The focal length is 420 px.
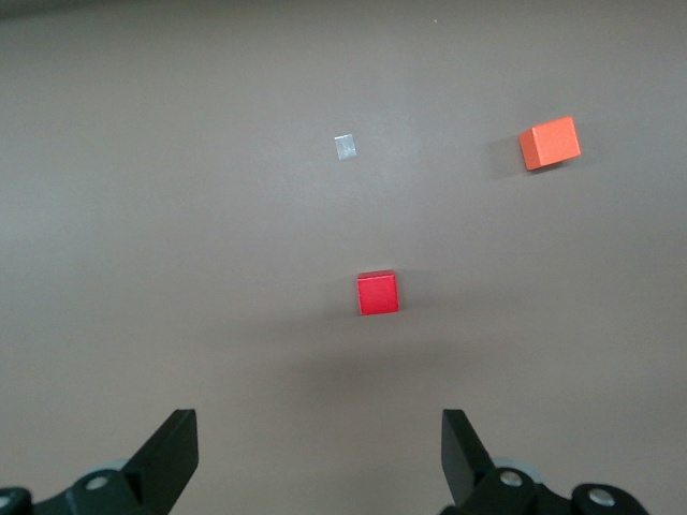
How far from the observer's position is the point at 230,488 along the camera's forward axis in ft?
2.02

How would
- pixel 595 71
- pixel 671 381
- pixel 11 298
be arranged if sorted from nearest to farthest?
pixel 595 71 → pixel 671 381 → pixel 11 298

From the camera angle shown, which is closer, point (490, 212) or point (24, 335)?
point (490, 212)

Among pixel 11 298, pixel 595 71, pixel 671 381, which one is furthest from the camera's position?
pixel 11 298

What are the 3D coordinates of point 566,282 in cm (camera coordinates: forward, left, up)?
(55.8, -29.6, -2.8)

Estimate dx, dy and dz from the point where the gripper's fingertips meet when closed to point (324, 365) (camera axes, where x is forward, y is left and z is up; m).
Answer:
(0.424, 0.021, -0.083)

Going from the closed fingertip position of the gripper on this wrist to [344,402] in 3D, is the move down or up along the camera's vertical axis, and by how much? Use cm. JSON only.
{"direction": "down", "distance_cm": 13.8}

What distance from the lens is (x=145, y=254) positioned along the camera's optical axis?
0.58 m

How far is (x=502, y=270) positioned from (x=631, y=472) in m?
0.34

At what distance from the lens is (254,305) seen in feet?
1.92

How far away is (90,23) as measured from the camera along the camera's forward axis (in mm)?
556

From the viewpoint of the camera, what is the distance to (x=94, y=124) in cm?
57.0

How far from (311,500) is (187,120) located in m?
0.57

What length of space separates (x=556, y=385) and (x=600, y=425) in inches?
3.34

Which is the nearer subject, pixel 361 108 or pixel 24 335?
pixel 361 108

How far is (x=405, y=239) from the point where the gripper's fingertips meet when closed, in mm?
420

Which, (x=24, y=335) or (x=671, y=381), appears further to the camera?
(x=24, y=335)

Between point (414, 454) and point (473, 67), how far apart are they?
53.6cm

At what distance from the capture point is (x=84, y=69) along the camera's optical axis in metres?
0.56

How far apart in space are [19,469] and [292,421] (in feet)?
1.41

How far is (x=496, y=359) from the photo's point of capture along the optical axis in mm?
574

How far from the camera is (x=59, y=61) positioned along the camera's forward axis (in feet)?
1.85

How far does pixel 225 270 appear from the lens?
1.907 ft

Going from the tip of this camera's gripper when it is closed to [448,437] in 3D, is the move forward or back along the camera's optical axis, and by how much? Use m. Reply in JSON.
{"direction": "back", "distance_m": 0.024}

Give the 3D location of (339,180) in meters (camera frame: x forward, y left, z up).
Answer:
(0.560, 0.010, 0.109)

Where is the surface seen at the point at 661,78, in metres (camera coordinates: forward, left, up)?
(0.525, -0.400, 0.233)

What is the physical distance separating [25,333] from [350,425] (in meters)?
0.50
